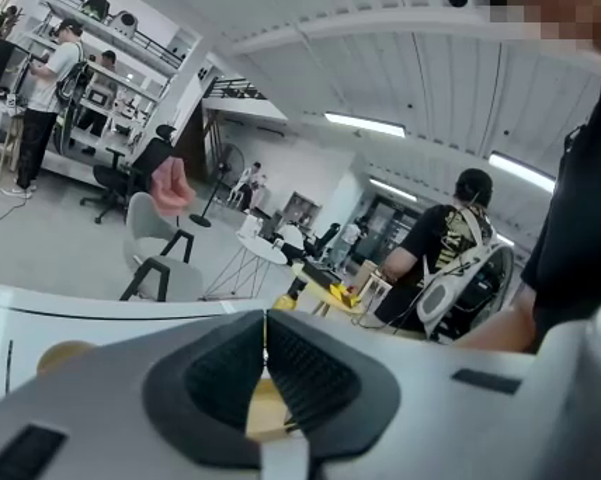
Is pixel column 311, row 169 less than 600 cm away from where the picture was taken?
yes
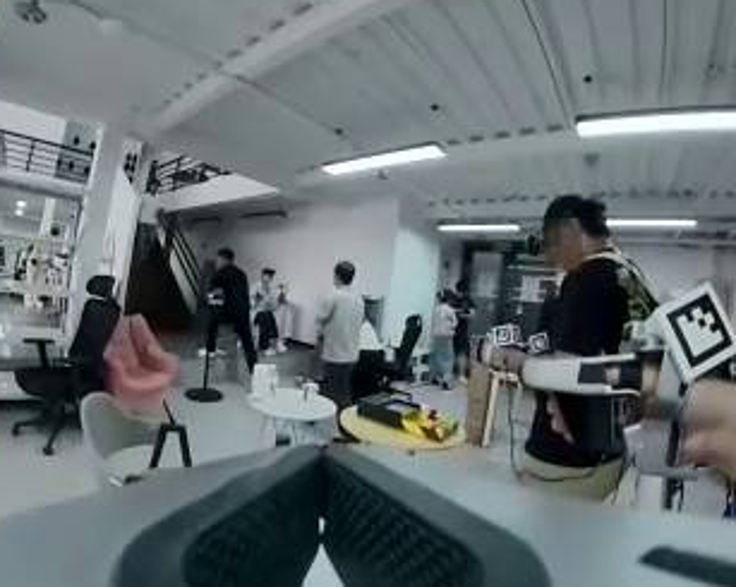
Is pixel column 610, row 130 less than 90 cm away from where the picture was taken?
no
